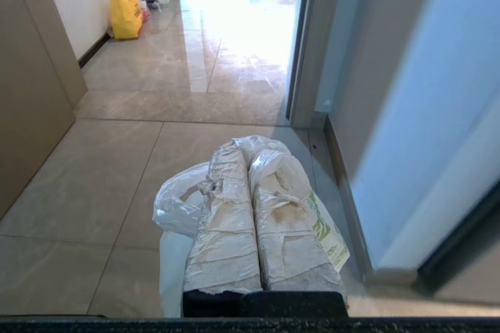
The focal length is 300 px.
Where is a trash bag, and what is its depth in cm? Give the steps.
Location: (120, 27)
Edges: (110, 19), (142, 19)
Apparent size = 142 - 110 = 32 px
Actual size ~ 20.5 cm
Distance = focal length * actual size / apparent size = 300 * 20.5 / 32 = 192.2 cm
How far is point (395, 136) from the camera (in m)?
0.668
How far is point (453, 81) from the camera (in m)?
0.486
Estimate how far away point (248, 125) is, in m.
1.275
